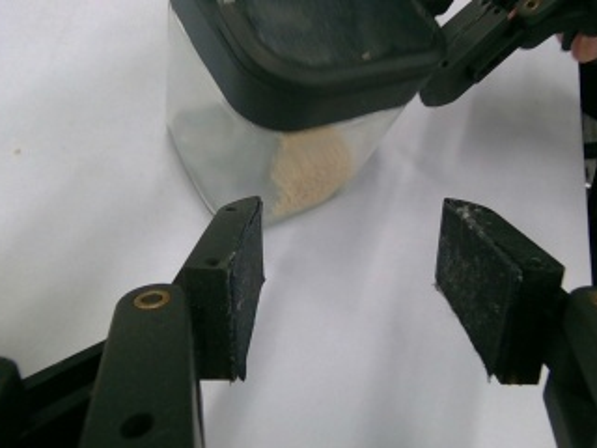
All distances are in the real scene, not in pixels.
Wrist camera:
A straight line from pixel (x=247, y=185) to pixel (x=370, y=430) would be 0.103 metres long.
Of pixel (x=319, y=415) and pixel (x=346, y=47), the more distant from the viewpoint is pixel (x=319, y=415).
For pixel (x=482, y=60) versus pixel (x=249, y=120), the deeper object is pixel (x=482, y=60).
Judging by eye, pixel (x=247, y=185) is 0.149 metres from the camera.
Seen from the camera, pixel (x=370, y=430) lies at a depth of 0.153 metres.
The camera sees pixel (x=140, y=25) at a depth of 0.213 metres.
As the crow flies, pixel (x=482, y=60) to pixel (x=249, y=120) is 0.100 metres.
